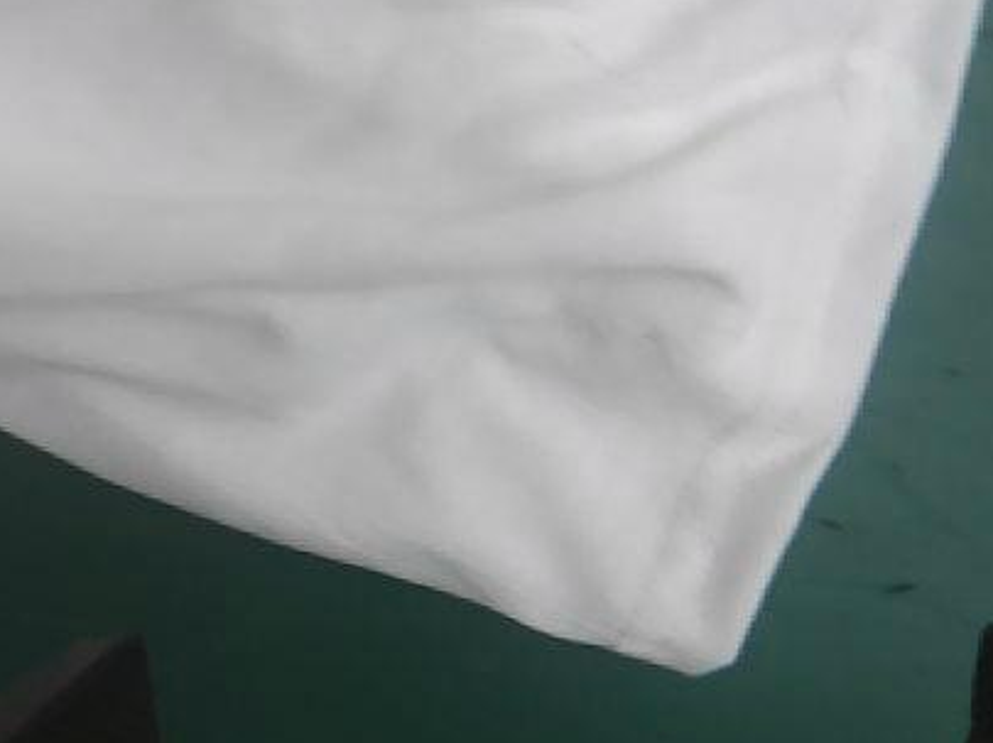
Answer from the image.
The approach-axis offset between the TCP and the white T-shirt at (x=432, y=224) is 8.6 centimeters.
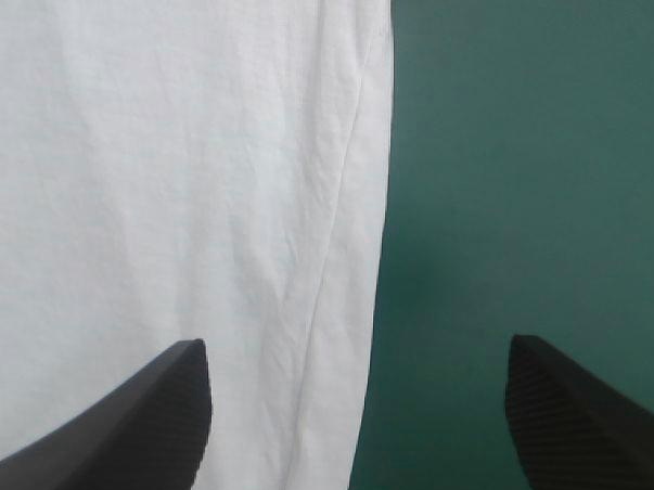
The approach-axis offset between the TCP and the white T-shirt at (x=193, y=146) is 13.4 centimeters.
